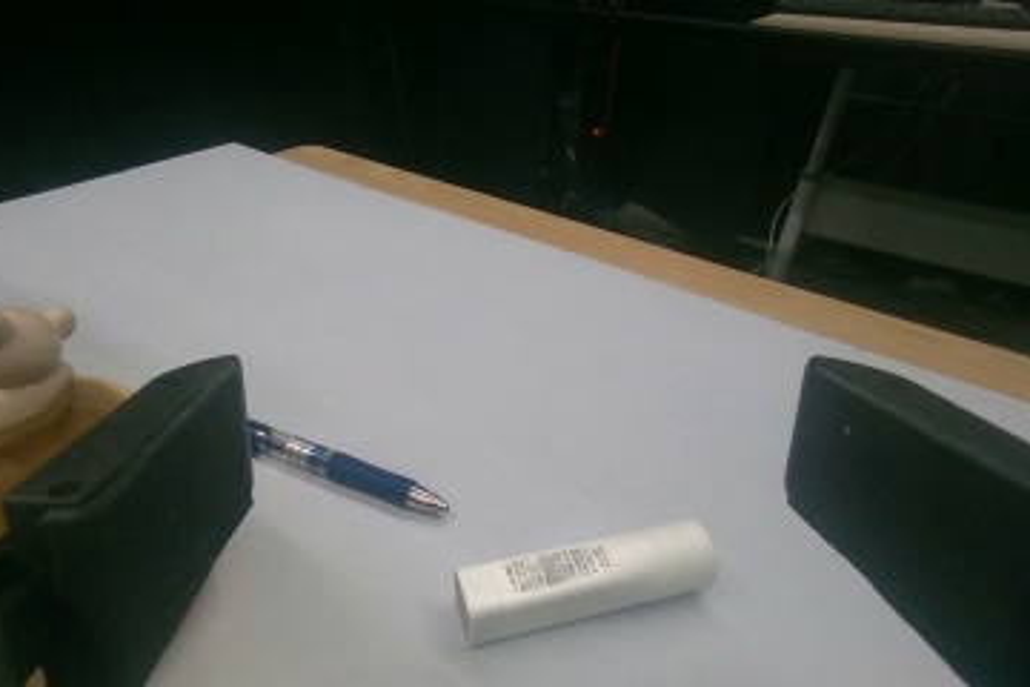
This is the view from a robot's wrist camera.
<question>Suppose something hits the blue pen @ column 344, row 473 on the side opposite the white tube @ column 587, row 582. Does the blue pen @ column 344, row 473 move left or right in the image?
[A] right
[B] left</question>
<answer>A</answer>
<question>Suppose an object were set at the exact midpoint of the white tube @ column 587, row 582 and the blue pen @ column 344, row 473. Would it show up left of the white tube @ column 587, row 582 in the image?
[A] yes
[B] no</question>
<answer>A</answer>
